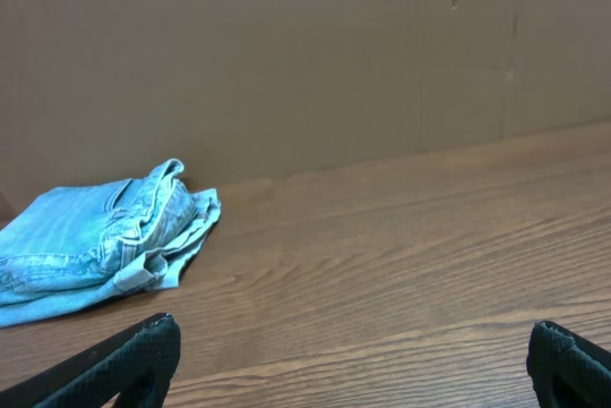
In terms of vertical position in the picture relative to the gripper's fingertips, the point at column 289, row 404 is further down.
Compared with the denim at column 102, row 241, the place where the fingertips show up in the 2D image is lower.
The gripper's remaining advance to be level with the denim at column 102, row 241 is 28.0 cm.
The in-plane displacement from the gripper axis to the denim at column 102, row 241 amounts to 28.8 cm left and 14.7 cm down.
